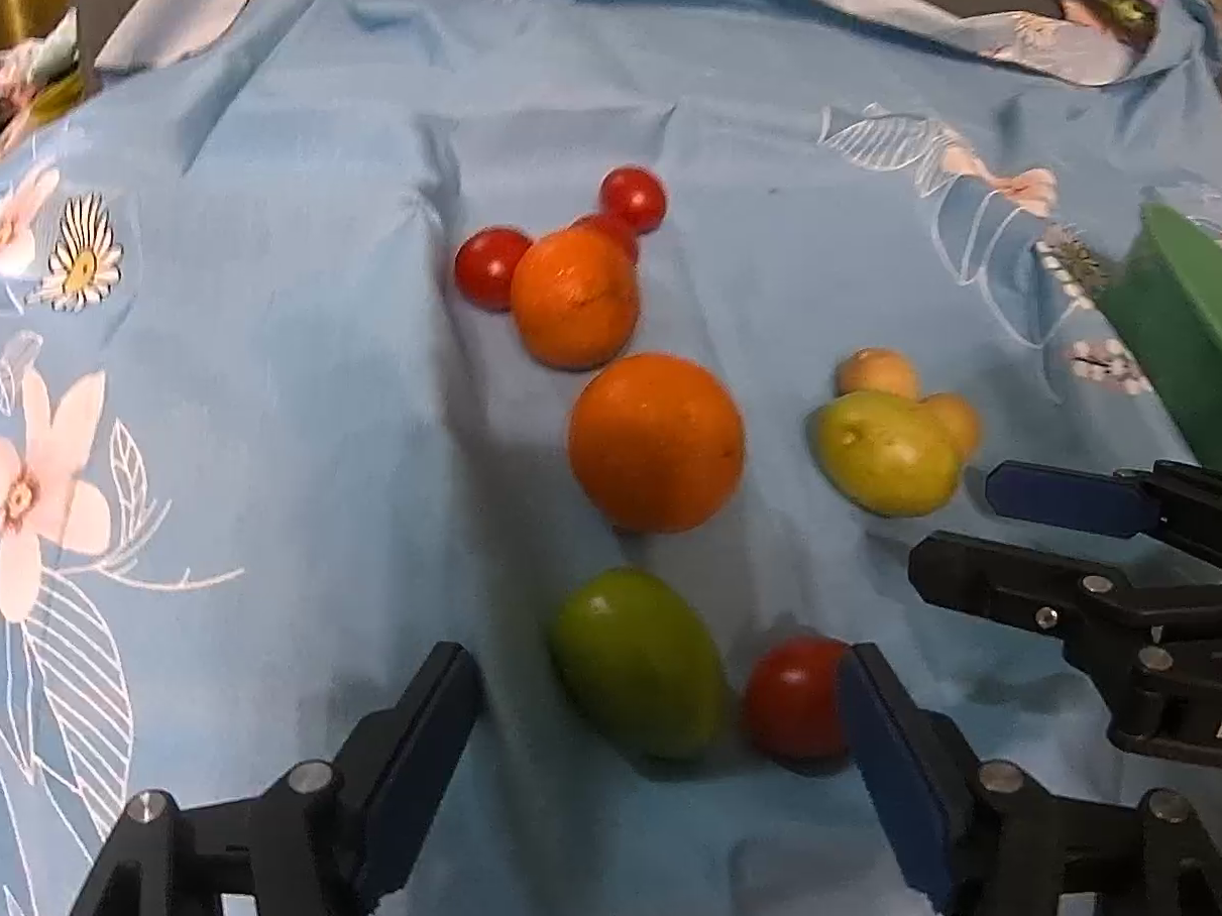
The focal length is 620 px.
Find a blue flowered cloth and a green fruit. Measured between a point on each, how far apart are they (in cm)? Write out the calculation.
Blue flowered cloth: at (261, 440), depth ≈ 15.1 cm
Green fruit: at (637, 662), depth ≈ 12.2 cm
Difference across the image ≈ 12.2 cm
Depth difference = 15.1 − 12.2 = 2.9 cm
Distance = √(difference across the image² + depth difference²) = √(12.2² + 2.9²) = 12.5 cm
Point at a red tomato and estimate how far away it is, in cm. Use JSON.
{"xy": [796, 696], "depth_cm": 12.8}
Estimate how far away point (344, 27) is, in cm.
28.0
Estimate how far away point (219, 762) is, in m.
0.109
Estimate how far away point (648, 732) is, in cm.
12.2
